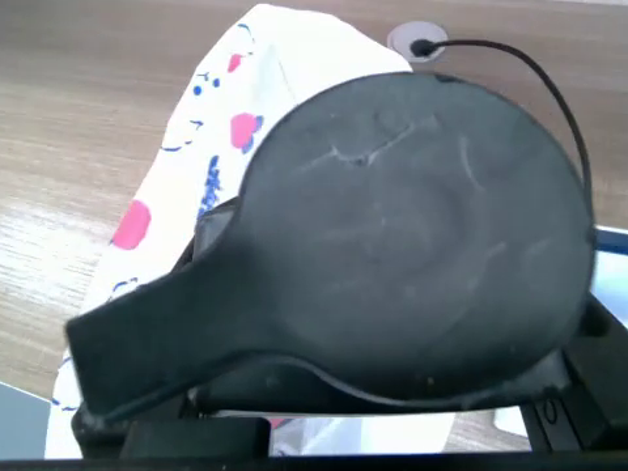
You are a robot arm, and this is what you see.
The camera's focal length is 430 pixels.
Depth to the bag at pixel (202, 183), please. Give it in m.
0.199

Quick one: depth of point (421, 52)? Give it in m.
0.411

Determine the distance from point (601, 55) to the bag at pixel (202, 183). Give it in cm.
37.7

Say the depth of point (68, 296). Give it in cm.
33.3

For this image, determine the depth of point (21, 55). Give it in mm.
509

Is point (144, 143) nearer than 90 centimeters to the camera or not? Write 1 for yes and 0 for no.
1

